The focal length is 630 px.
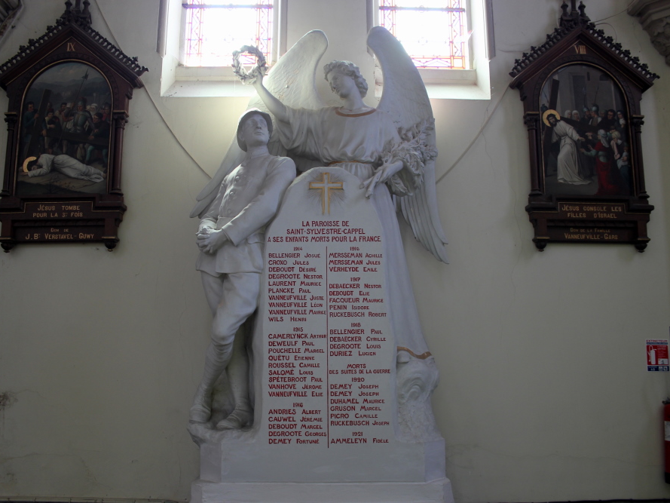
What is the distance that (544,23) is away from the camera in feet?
17.8

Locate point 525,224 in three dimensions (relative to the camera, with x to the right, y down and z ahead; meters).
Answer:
(1.52, -0.22, 5.05)

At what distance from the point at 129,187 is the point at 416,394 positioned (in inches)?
110

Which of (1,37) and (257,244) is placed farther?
(1,37)

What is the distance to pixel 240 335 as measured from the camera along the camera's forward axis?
4.06m

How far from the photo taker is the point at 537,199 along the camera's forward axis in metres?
4.99

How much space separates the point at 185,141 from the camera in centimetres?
512

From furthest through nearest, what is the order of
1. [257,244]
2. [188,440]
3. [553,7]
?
[553,7], [188,440], [257,244]

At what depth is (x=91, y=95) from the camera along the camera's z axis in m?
5.11

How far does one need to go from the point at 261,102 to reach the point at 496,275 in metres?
2.26

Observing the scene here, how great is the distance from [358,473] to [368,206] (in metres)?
1.58

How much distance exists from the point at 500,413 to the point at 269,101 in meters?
2.88

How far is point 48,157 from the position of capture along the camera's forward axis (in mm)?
4966

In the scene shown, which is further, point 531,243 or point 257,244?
point 531,243

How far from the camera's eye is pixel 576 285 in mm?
4946

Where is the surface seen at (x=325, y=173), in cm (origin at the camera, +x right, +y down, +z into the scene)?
(-6, -49, 395)

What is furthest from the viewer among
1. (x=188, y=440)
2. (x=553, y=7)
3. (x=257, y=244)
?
(x=553, y=7)

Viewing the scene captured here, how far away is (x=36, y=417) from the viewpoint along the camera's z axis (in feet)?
15.2

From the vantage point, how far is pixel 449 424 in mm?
4717

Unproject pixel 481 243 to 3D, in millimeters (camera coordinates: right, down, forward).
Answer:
(1157, -66, 5000)

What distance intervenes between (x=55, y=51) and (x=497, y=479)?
4844mm

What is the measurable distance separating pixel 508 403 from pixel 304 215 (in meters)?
2.20

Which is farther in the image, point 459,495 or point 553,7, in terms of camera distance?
point 553,7
